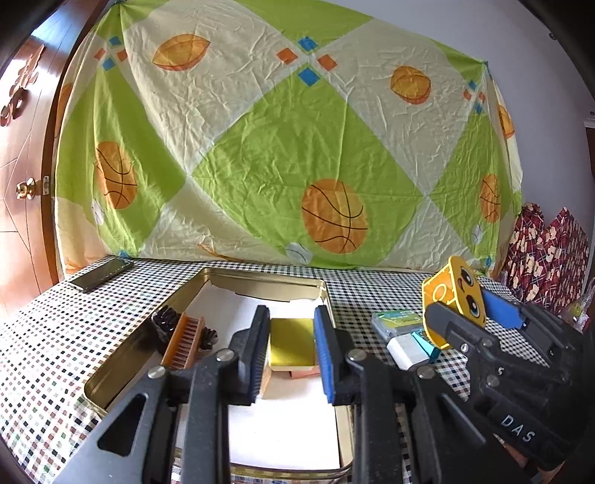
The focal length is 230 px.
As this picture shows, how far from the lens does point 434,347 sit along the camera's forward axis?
217 mm

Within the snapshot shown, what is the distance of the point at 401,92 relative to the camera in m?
0.40

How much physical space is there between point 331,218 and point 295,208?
0.08 m

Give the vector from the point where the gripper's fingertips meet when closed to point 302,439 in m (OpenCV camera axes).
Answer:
(0.010, 0.110, 0.004)

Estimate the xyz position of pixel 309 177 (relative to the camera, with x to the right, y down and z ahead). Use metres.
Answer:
(0.037, -0.155, 0.440)

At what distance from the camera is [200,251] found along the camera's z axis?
48.5 cm

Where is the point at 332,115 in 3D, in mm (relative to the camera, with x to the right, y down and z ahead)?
(87, -289, 405)

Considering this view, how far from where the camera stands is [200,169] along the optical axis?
0.42 metres

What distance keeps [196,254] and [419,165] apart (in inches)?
22.35

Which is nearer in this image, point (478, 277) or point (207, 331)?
point (207, 331)

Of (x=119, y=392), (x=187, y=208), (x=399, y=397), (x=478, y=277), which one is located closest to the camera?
(x=399, y=397)

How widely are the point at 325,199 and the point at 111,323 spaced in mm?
445

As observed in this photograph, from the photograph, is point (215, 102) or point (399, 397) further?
point (215, 102)

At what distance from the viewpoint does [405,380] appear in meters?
0.07

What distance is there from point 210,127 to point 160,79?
0.19 m

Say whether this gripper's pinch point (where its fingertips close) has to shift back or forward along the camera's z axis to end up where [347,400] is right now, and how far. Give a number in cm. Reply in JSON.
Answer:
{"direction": "back", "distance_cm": 6.4}

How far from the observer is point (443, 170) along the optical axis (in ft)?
1.52

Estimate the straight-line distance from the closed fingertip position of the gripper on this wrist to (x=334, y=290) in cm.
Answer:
30.9

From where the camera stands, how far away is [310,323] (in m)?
0.13

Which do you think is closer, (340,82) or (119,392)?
(119,392)

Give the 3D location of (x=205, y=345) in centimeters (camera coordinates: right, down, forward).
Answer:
(-8.3, 8.9, 19.8)

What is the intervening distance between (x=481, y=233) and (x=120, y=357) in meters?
0.85

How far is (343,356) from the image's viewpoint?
0.08 metres

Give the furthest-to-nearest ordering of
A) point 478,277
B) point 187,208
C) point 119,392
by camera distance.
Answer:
point 478,277
point 187,208
point 119,392

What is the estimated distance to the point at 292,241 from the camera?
0.49 metres

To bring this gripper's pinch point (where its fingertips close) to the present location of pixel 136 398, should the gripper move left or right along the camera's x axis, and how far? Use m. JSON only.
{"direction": "left", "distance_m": 0.051}

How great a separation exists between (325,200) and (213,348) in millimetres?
353
